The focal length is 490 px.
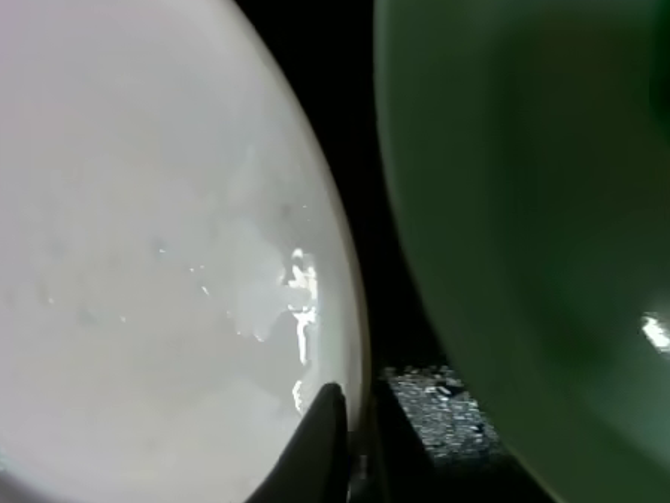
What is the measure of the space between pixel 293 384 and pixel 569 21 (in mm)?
82

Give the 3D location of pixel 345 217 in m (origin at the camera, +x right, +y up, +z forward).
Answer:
(0.002, 0.007, 0.093)

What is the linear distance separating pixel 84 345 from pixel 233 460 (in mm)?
48

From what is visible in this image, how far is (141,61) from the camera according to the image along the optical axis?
94 mm

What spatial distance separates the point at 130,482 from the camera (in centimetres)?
13.5

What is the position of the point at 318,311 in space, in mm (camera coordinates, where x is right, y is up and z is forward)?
(-3, -12, 96)

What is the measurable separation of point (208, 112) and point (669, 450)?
0.10 m

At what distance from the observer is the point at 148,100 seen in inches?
3.79

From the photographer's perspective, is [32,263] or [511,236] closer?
[511,236]

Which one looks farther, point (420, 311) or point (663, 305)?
point (420, 311)

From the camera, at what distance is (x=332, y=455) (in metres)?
0.07

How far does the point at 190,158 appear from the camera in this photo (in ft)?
0.32

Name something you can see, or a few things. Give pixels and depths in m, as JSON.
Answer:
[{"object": "mint plate", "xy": [576, 202], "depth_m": 0.070}]

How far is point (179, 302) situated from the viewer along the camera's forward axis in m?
0.11

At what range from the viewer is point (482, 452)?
10.6 centimetres

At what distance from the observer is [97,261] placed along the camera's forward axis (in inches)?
4.55

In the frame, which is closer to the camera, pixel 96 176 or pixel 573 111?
pixel 573 111
